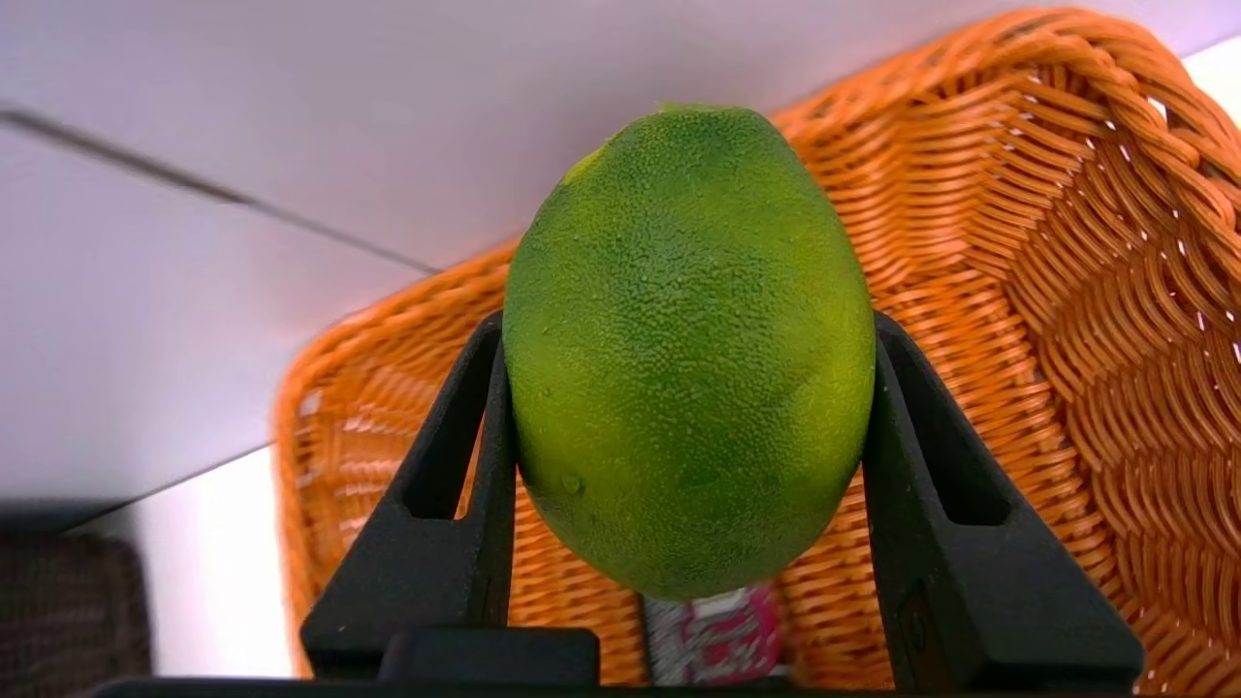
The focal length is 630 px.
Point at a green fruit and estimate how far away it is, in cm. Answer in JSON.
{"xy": [691, 323], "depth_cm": 8.2}
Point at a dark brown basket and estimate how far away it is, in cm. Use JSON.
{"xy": [75, 636], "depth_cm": 34.3}
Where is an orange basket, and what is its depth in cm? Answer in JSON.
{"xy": [1035, 200], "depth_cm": 18.6}
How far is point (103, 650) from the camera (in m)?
0.353
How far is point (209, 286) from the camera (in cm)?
19.6
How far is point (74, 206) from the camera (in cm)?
15.0
